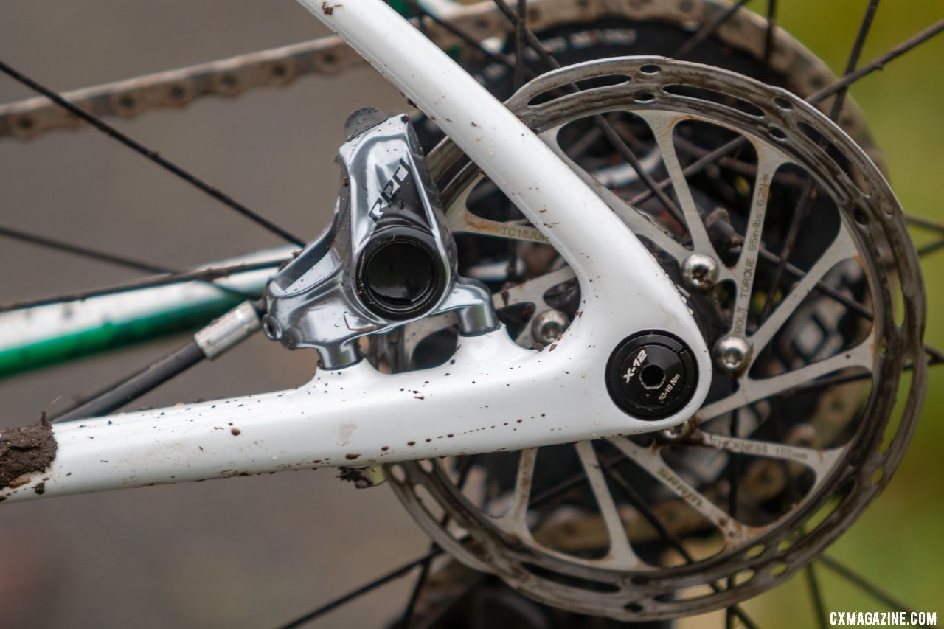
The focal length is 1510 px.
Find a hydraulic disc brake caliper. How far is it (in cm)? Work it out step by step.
Position in the image: (374, 253)
Edge pixels: (334, 369), (408, 119)
Apparent size = √((408 − 334)² + (369 − 119)²) = 261 px
True size ≈ 6.9 cm
Distance = focal length × true size / apparent size = 1510 × 6.9 / 261 = 39.9 cm
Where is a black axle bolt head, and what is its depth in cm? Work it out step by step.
Position in the image: (651, 375)
Edge pixels: (606, 386), (695, 365)
Apparent size = √((695 − 606)² + (386 − 365)²) = 91 px
True size ≈ 2.4 cm
Distance = focal length × true size / apparent size = 1510 × 2.4 / 91 = 39.8 cm
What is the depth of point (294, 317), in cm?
40.8
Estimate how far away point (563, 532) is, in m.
0.515
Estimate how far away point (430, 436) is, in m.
0.402
